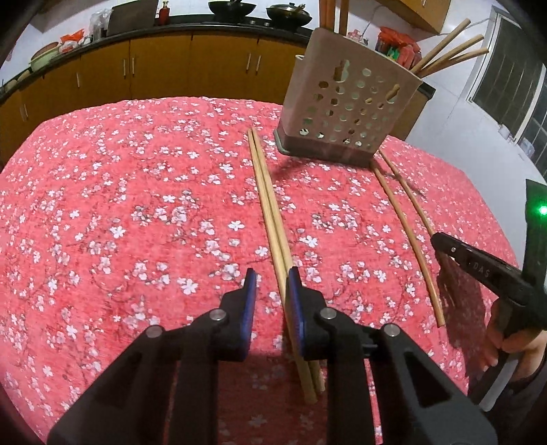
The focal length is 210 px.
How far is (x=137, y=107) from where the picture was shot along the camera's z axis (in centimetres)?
23.2

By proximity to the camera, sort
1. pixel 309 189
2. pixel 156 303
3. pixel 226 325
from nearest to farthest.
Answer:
pixel 226 325
pixel 156 303
pixel 309 189

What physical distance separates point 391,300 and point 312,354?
0.110 m

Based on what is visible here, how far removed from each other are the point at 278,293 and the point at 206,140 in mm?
175

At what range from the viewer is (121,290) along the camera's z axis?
0.332 ft

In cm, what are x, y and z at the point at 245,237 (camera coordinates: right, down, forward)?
(-1.9, 1.0, 14.8)

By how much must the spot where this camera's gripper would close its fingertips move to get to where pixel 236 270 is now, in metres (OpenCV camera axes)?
(-0.023, -0.004, 0.001)

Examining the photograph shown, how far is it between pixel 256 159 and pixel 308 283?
128mm

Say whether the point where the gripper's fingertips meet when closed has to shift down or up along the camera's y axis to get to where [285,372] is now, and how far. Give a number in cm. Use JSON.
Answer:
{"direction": "down", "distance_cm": 5.0}

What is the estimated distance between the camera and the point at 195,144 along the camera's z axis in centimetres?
20.1

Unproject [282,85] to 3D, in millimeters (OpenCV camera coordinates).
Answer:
(60, -872, 1120)

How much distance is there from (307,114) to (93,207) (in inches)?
8.50

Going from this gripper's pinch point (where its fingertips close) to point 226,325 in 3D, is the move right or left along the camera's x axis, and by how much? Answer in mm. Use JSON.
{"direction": "left", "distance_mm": 17}

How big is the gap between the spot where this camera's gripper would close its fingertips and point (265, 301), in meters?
0.015

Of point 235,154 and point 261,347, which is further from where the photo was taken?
point 235,154

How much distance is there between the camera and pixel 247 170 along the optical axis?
0.193 m

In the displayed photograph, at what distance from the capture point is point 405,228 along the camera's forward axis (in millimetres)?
197

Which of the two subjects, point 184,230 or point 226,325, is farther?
point 184,230

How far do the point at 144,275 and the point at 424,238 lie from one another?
0.897 ft

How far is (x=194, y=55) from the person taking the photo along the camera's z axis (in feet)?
2.743

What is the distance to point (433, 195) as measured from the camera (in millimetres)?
275

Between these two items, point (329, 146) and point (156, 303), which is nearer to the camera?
point (156, 303)

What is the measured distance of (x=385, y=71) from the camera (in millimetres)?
141

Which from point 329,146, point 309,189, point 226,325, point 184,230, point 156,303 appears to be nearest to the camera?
point 226,325

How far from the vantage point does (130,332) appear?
0.088m

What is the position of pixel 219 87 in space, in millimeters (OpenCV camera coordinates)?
(-322, -821, 1054)

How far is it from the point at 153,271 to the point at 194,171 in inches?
3.91
